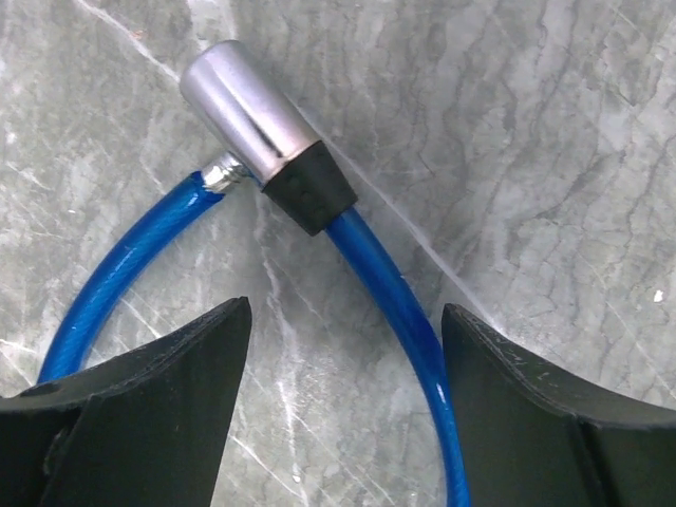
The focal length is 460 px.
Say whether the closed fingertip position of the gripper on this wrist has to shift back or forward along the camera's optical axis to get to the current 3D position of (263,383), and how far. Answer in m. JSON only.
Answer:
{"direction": "forward", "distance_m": 0.025}

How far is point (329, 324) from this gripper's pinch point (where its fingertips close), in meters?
0.02

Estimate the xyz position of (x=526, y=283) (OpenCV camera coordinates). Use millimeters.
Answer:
(65, 10, 152)

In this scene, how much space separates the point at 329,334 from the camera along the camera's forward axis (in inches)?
6.56

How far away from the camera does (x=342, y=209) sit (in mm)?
138

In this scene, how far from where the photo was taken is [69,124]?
166 mm

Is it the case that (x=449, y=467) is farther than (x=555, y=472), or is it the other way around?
(x=449, y=467)

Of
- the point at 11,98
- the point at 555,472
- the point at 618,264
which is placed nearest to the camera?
the point at 555,472

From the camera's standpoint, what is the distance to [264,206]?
161 mm

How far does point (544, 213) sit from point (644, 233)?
33mm

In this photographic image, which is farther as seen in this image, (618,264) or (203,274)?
(203,274)

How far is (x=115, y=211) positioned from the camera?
170 mm

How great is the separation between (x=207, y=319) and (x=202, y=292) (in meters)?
0.05

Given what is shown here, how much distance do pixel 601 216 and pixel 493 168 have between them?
39mm

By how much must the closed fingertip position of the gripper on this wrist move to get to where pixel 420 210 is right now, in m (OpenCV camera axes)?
(0.025, -0.033, 0.004)

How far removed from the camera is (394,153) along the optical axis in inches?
5.94

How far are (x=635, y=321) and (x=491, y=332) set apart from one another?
73 mm

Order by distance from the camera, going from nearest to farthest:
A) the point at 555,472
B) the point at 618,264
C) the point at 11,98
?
the point at 555,472
the point at 618,264
the point at 11,98

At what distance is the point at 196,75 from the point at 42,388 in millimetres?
97

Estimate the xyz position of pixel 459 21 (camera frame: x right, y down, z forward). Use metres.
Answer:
(0.038, -0.072, 0.140)

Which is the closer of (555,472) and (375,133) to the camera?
(555,472)

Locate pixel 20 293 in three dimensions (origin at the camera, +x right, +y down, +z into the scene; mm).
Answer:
(-123, 15, 182)

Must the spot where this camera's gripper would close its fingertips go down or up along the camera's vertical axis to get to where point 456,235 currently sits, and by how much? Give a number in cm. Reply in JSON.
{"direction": "up", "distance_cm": 2.5}

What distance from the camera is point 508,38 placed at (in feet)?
0.46

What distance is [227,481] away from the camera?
18.6cm

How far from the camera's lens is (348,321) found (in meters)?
0.17

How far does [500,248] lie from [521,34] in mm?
68
